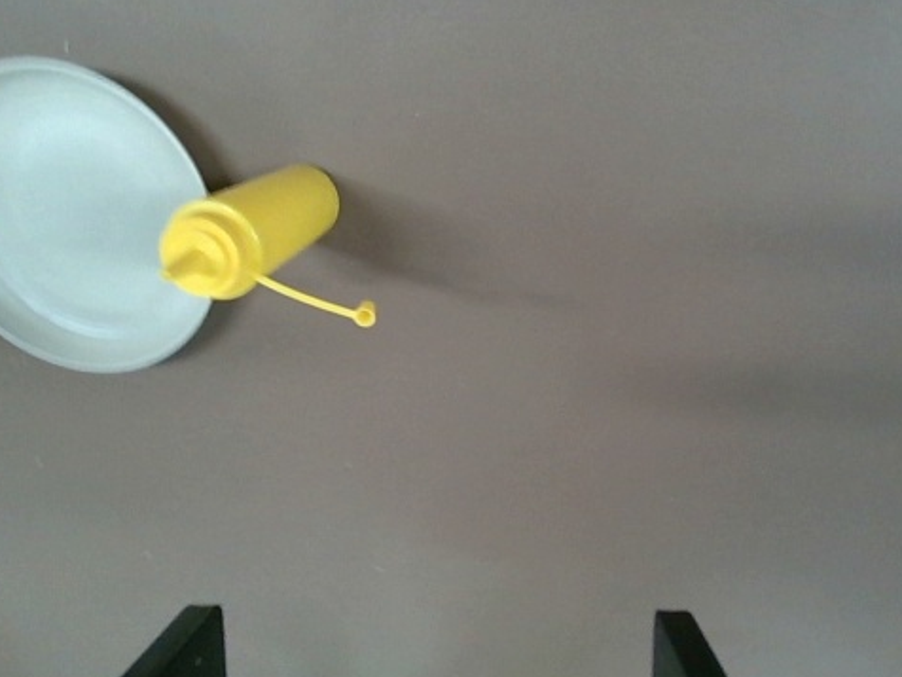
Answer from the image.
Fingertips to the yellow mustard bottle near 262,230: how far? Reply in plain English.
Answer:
I'd put it at 0.232 m.
